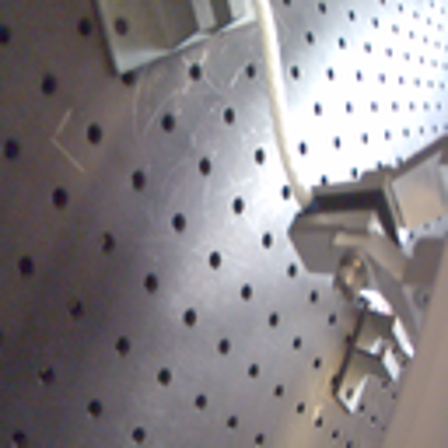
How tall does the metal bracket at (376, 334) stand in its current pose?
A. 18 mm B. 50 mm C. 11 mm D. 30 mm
D. 30 mm
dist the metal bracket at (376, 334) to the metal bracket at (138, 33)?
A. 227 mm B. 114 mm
A. 227 mm
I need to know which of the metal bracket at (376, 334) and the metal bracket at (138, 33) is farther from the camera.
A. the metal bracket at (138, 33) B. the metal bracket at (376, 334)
B. the metal bracket at (376, 334)
